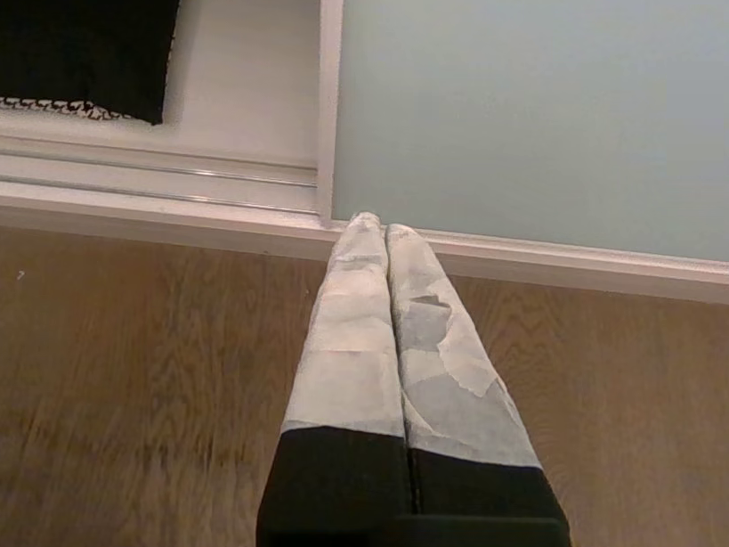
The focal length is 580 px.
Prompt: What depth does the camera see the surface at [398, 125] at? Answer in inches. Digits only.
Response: 22.4

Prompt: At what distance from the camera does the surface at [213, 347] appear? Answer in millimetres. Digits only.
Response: 754

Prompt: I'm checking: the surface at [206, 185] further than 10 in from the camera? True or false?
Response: true

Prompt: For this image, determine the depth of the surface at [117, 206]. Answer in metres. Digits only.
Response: 0.740

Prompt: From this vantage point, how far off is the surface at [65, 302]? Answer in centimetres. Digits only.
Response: 75.6

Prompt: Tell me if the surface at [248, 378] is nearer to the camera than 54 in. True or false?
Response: true

